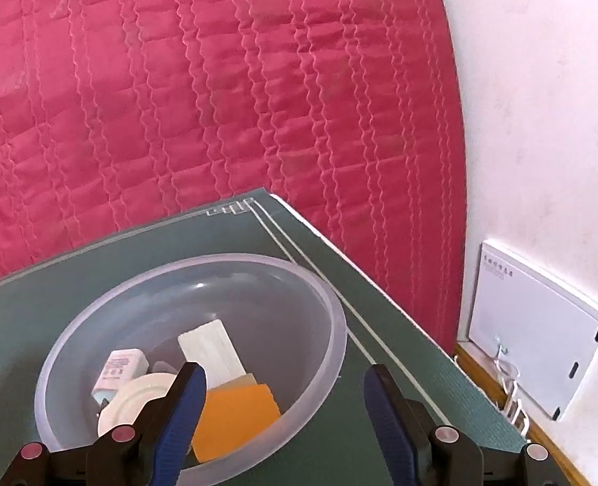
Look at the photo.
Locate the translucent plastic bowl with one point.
(324,296)
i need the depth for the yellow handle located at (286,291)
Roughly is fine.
Not visible
